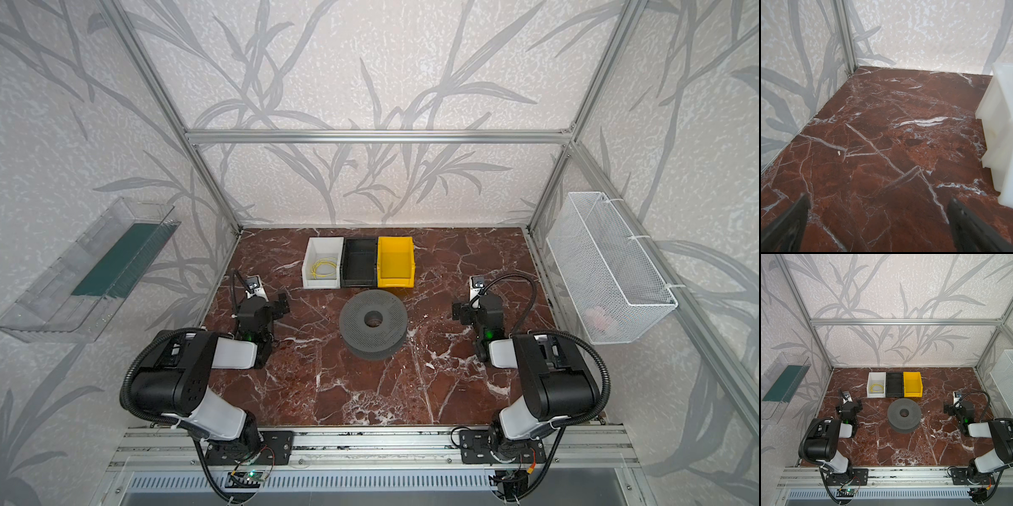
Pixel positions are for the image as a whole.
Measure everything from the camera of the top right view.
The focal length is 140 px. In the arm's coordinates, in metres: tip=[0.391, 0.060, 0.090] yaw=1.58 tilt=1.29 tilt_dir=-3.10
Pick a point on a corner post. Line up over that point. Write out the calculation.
Corner post: pixel (847, 37)
Where the gripper would land: (882, 237)
Gap right in the image ≈ -0.084 m
Gap up in the image ≈ 0.434 m
Image right, in the arm's axes = (cos(yaw), sin(yaw)) = (cos(1.58), sin(1.58)) = (-0.009, 1.000)
Image up, in the arm's axes = (-sin(yaw), cos(yaw)) = (-1.000, -0.009)
Move = gap right × image right + gap up × image up = -0.084 × (-0.009, 1.000) + 0.434 × (-1.000, -0.009) = (-0.433, -0.088) m
Target = tip + move = (0.391, 0.060) + (-0.433, -0.088) = (-0.042, -0.028) m
Distance to move = √((-0.433)² + (-0.088)²) = 0.442 m
Lined up before moving (within 0.02 m)? 0.442 ≥ 0.02, so no
